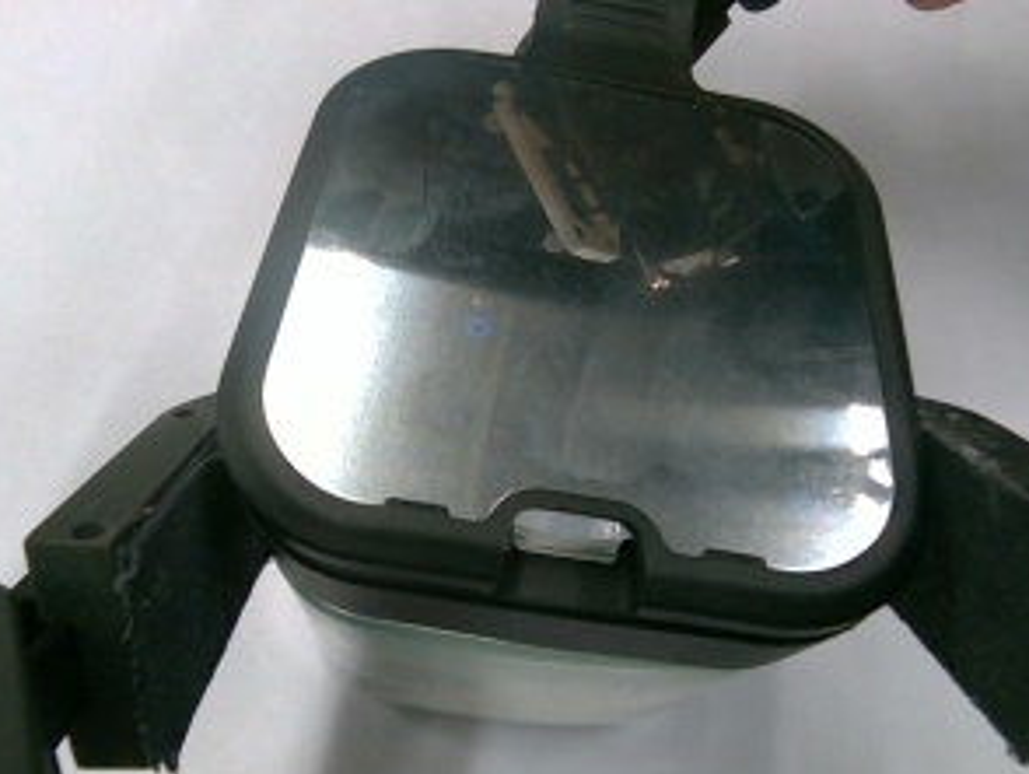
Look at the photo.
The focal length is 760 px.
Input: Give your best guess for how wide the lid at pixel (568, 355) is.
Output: 71 mm
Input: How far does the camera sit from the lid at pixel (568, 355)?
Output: 80 mm
